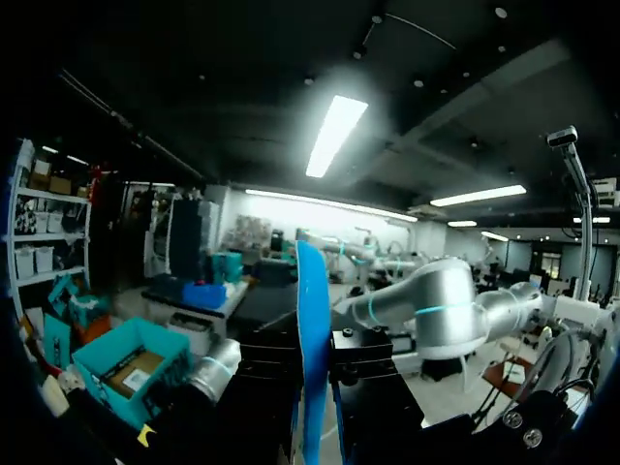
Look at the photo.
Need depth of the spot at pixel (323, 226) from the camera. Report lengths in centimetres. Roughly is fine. 531 centimetres
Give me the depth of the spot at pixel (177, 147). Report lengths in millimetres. 3842 millimetres
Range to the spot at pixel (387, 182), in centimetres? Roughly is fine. 465 centimetres
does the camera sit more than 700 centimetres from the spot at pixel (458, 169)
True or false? False
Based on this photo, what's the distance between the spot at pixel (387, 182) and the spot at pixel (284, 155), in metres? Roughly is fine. 2.53 metres
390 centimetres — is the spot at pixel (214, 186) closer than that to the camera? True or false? False
